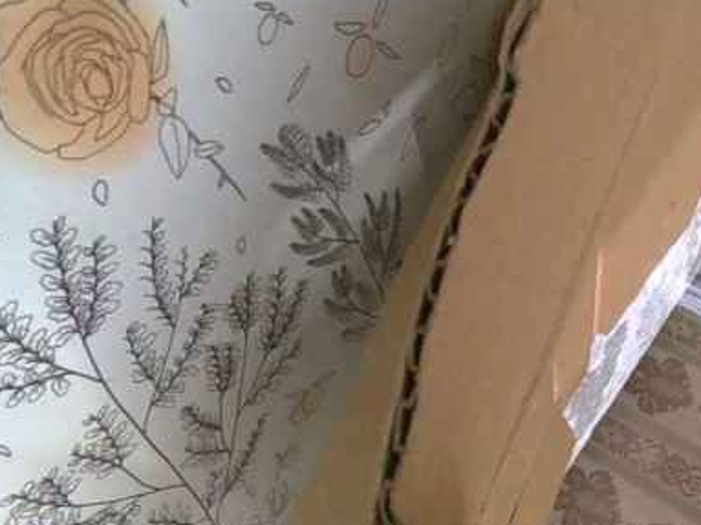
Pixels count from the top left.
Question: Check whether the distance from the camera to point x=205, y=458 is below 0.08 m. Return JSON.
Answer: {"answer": false}

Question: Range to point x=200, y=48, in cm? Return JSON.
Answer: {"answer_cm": 13.1}

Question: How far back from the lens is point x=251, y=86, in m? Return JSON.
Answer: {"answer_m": 0.143}

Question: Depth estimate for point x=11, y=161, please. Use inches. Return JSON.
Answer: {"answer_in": 4.5}

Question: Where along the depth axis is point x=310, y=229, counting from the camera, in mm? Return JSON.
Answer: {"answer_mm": 176}

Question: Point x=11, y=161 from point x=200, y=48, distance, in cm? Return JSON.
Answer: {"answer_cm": 3.7}

